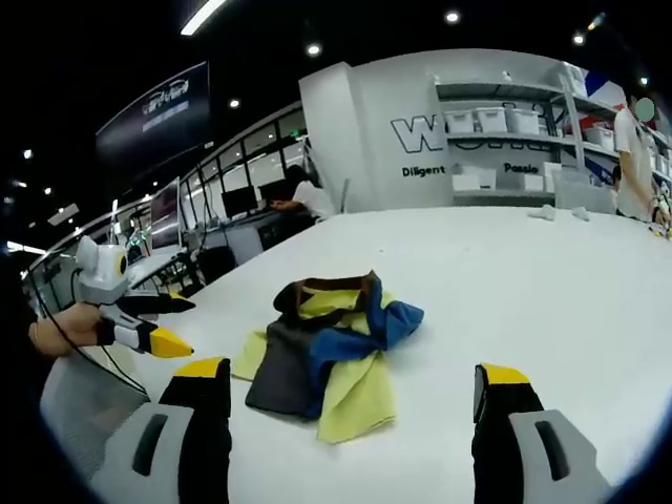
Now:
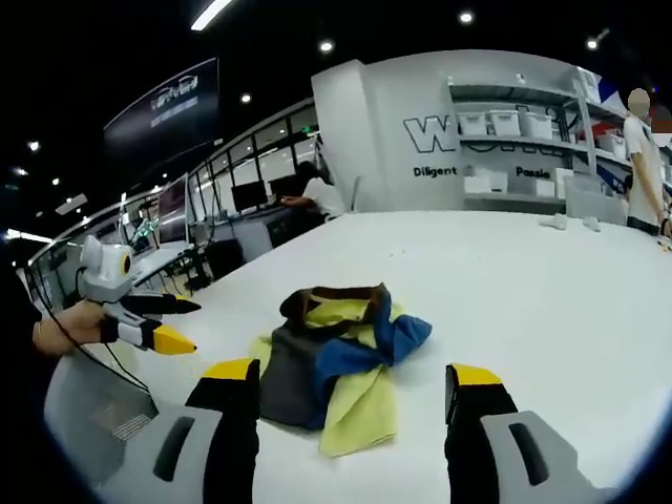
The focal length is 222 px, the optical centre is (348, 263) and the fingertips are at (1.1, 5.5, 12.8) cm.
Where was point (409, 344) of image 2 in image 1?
[402, 328]
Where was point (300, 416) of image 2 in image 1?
[297, 405]
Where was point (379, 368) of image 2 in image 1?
[374, 354]
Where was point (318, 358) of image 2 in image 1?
[313, 348]
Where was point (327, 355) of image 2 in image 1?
[321, 344]
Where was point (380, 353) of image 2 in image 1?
[374, 339]
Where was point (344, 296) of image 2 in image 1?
[336, 287]
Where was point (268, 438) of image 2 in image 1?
[264, 428]
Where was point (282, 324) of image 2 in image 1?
[277, 319]
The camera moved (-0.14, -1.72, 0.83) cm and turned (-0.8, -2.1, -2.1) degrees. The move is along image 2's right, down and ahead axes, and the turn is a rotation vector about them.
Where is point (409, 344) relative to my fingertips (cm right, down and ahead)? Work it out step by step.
Match in image 1: (402, 328)
Lens distortion: too large to triangulate
Depth by eye ≈ 22.3 cm
Right of the camera ≈ 6.6 cm
Down from the camera ≈ 8.8 cm
From the fingertips = (right, down, depth) − fingertips = (6.6, 8.8, 22.3) − (1.1, 5.5, 12.8) = (5.5, 3.3, 9.5) cm
Between the fingers? no
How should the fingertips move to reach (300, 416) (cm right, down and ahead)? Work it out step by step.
Match in image 1: (297, 405)
Lens distortion: too large to triangulate
Depth by eye ≈ 18.4 cm
Right of the camera ≈ -4.9 cm
Down from the camera ≈ 15.7 cm
From the fingertips = (right, down, depth) − fingertips = (-4.9, 15.7, 18.4) − (1.1, 5.5, 12.8) = (-6.0, 10.2, 5.6) cm
Between the fingers? no
